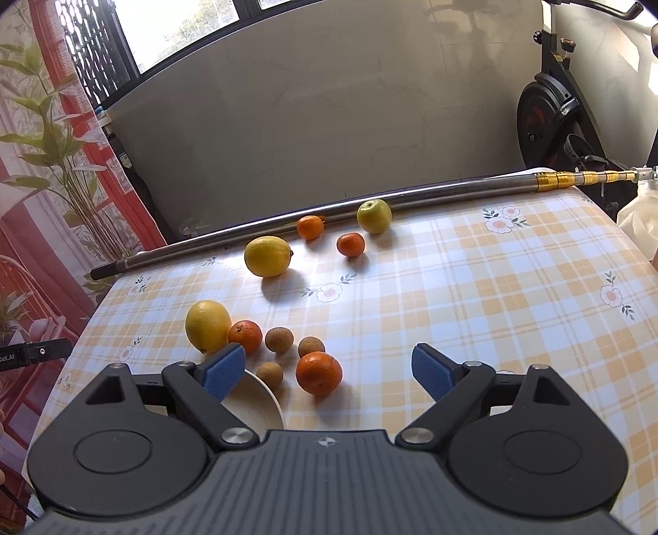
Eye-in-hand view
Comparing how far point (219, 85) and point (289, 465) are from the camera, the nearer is point (289, 465).
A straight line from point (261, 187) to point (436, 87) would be 98.8 centimeters long.
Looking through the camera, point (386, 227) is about 40.4 centimeters away.
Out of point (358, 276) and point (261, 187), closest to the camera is point (358, 276).
